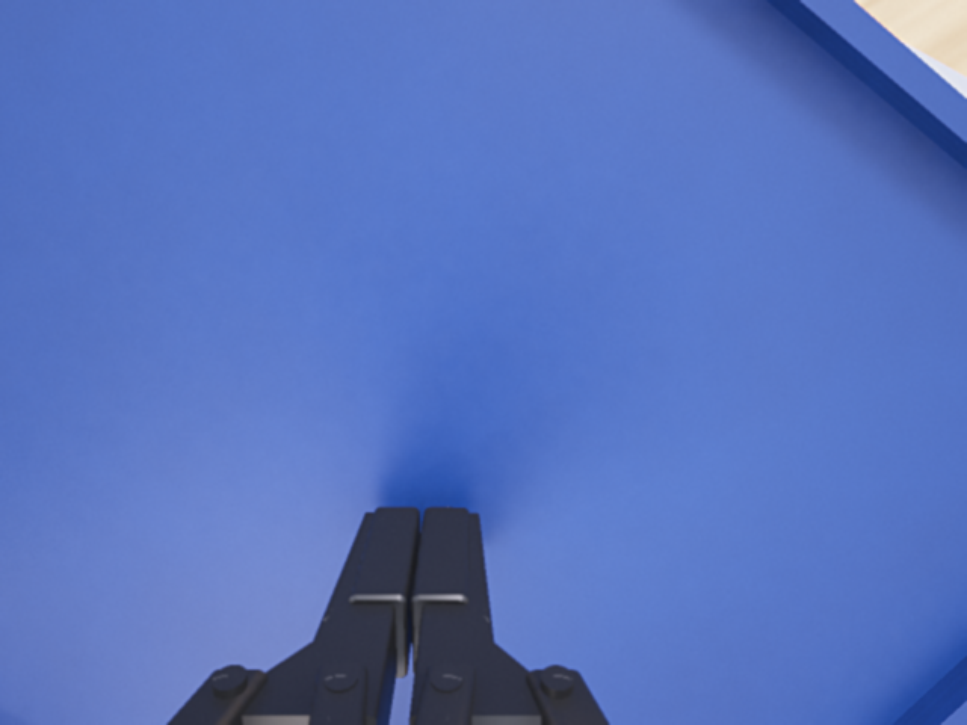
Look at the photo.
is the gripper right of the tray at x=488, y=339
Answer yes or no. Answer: No.
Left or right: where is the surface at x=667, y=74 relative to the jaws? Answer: right
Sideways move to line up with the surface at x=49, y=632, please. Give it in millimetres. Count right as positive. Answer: -87
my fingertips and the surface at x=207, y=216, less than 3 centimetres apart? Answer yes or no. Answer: No.
